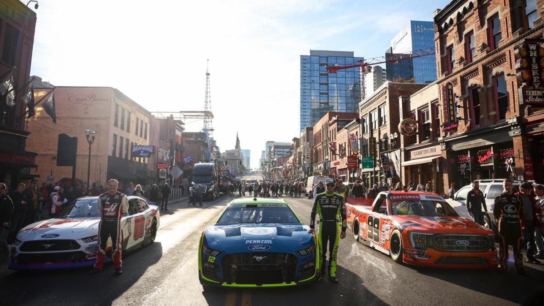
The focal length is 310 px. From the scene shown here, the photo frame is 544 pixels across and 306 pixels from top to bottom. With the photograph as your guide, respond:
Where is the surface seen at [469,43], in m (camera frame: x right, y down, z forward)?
(12.88, -7.11, 20.42)

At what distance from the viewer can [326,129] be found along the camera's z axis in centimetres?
5612

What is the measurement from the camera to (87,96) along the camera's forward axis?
97.7 ft

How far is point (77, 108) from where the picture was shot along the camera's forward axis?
29.5 m

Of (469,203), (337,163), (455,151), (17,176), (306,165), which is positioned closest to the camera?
(469,203)

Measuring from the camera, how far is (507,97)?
1705cm

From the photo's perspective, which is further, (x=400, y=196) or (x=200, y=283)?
(x=400, y=196)

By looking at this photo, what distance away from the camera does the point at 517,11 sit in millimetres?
16453

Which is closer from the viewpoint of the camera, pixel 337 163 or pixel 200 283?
pixel 200 283

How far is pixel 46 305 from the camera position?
445 centimetres

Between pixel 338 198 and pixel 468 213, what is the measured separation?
6847mm

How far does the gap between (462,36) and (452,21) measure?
164 cm

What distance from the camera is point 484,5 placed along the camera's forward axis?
18797mm

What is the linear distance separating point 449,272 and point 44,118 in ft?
110

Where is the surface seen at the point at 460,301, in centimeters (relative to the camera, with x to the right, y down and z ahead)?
(277, 218, 460)

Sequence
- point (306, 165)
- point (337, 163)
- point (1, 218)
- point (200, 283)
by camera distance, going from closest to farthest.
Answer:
point (200, 283), point (1, 218), point (337, 163), point (306, 165)

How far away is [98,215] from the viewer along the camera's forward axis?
7609mm

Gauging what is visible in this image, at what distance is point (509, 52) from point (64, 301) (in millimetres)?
21000

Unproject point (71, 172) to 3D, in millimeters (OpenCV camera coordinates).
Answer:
(-18393, 1791, 28828)

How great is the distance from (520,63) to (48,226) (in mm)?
17194

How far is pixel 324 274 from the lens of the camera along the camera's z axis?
5746mm

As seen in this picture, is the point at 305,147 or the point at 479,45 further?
the point at 305,147

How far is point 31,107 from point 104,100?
1205 cm
